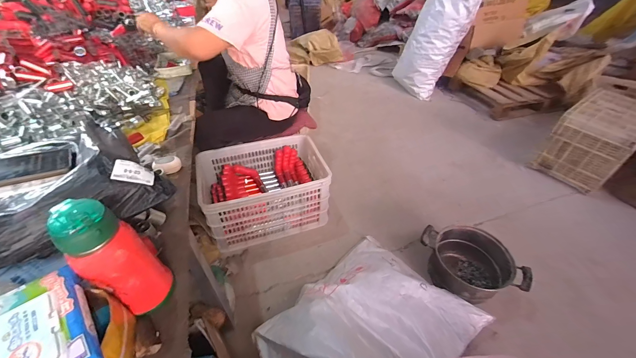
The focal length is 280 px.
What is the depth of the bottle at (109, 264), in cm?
39.7
